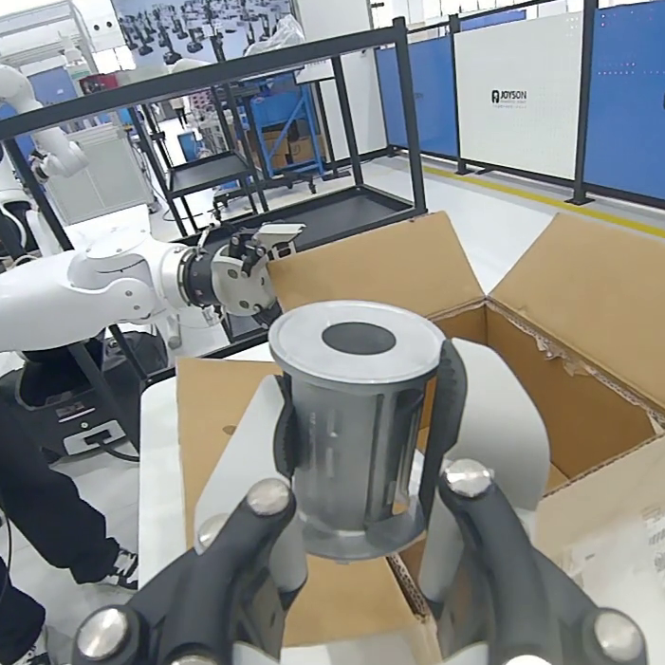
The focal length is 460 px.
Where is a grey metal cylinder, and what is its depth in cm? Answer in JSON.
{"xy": [359, 364], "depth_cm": 10.9}
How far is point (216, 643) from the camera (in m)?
0.061
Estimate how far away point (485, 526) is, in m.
0.077
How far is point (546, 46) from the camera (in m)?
2.485
